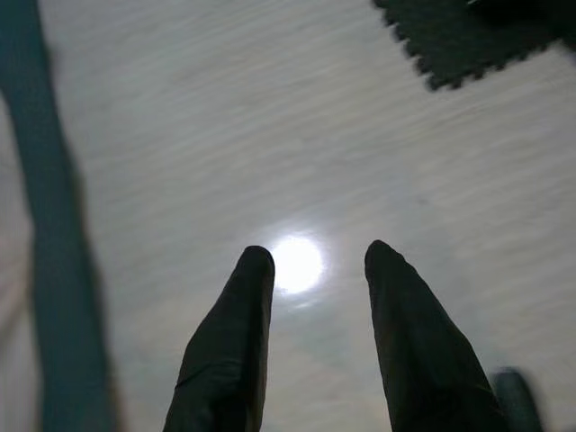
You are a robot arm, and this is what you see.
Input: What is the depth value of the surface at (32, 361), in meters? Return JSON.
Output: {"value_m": 0.441}
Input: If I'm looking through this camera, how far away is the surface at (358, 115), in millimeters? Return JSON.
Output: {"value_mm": 794}
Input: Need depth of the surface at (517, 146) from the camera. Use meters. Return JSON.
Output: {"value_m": 0.785}
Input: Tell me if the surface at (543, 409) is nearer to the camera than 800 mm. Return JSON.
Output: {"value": true}
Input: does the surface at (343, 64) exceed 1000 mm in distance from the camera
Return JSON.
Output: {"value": false}
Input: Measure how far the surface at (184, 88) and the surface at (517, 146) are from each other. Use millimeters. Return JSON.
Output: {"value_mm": 747}
